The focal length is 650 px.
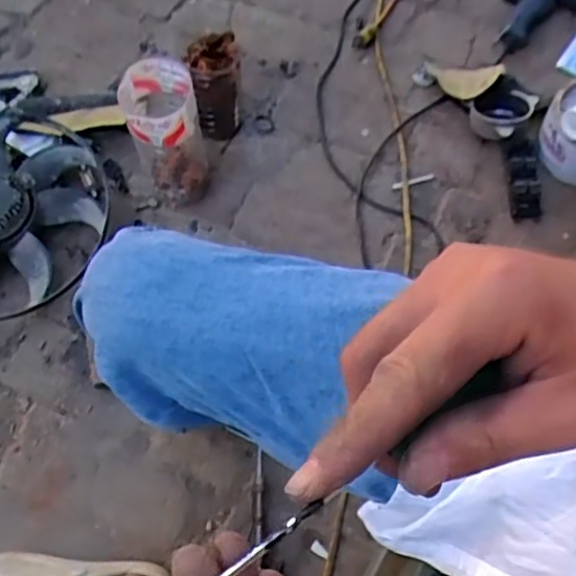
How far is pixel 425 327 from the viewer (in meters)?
0.197

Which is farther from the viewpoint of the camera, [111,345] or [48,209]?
[48,209]

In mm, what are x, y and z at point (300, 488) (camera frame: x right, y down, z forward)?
(4, 58, 189)

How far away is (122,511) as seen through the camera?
872mm

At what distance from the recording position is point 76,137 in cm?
105.3

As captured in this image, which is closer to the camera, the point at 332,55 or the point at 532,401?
the point at 532,401

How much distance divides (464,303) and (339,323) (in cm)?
25.2

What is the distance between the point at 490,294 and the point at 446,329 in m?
0.017

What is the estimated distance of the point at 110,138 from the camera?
3.630 ft

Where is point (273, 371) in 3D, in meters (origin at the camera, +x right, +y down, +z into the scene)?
(-0.010, 0.058, 0.452)

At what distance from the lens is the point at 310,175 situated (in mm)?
1084

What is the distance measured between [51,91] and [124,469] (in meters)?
0.704

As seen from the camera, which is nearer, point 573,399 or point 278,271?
point 573,399

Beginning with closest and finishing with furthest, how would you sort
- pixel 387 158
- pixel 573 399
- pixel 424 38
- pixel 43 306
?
pixel 573 399, pixel 43 306, pixel 387 158, pixel 424 38

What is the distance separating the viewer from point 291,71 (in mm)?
1194

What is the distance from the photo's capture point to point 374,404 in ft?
0.625

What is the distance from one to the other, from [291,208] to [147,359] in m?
0.640

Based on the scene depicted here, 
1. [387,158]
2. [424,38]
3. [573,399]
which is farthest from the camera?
[424,38]

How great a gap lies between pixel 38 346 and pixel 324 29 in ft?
2.510

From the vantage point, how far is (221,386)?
0.468 metres

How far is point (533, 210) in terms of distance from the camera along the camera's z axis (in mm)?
1027

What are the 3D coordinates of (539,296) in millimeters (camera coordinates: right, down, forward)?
(75, 3, 197)

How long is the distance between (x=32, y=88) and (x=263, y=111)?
1.362 feet
